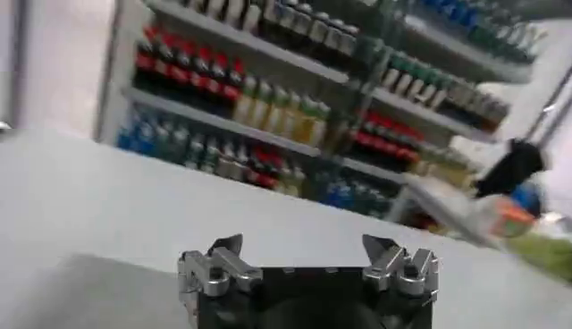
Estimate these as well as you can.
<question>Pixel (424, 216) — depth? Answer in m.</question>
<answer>The depth is 1.701 m.</answer>
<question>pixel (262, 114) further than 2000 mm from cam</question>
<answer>no</answer>
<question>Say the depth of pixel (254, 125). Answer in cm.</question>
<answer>Estimated at 133.4 cm.</answer>
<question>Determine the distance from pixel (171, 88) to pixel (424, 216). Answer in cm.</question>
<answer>Looks like 149.4 cm.</answer>
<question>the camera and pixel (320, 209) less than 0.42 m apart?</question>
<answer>no</answer>
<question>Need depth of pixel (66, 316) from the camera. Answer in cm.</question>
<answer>Roughly 24.5 cm.</answer>
